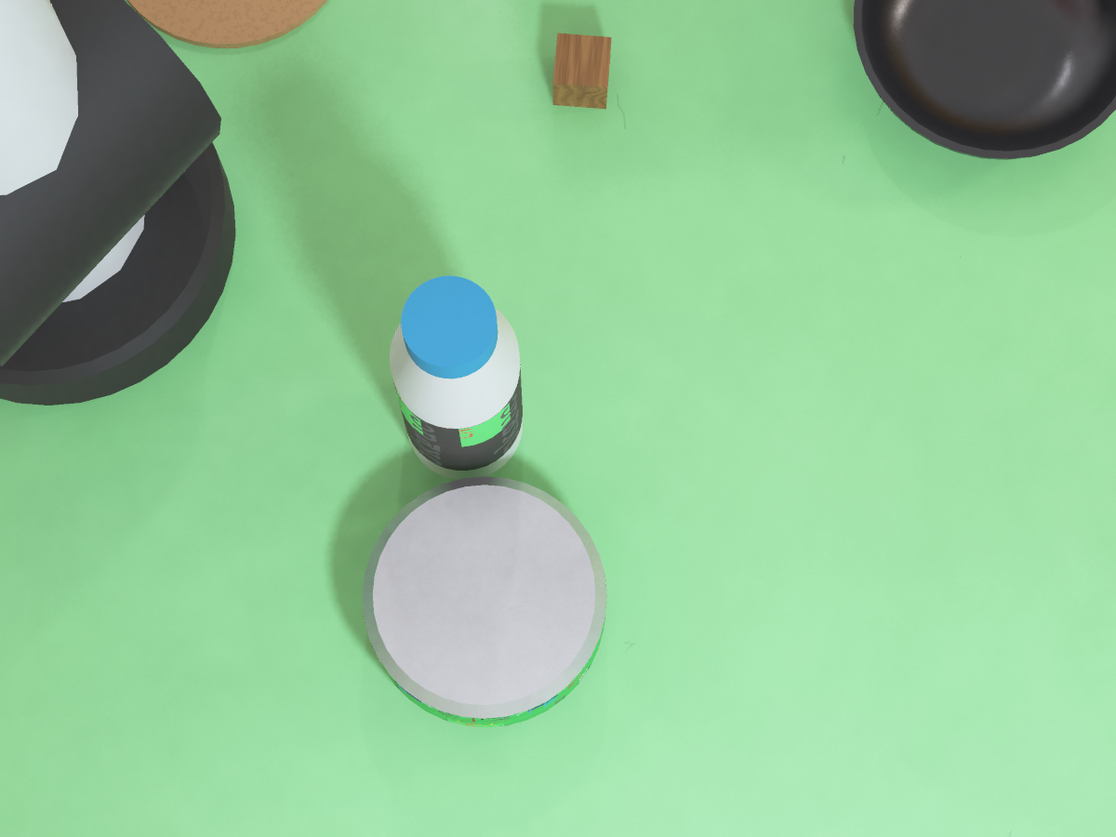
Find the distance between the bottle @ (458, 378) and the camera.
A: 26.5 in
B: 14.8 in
A
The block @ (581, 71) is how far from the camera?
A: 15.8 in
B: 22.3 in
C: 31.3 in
C
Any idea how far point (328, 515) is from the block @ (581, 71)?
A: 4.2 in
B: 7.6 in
B
